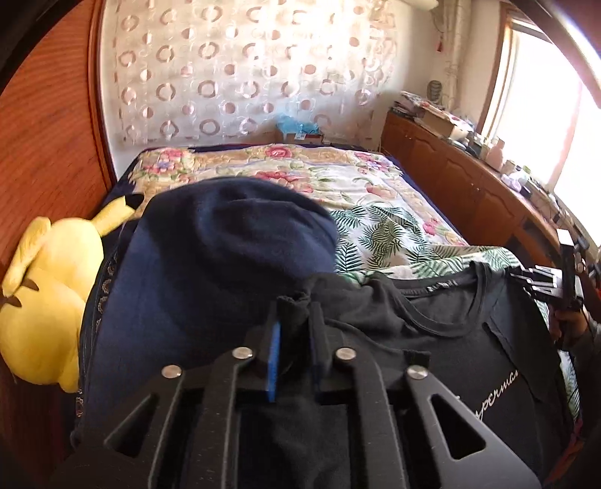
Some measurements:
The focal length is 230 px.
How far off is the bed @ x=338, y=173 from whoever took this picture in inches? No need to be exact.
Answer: 39
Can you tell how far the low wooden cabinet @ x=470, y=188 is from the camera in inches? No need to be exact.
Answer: 44
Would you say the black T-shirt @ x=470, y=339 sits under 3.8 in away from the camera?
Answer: no
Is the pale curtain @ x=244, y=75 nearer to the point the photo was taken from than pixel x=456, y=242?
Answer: no
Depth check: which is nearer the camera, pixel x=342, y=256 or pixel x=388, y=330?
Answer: pixel x=388, y=330
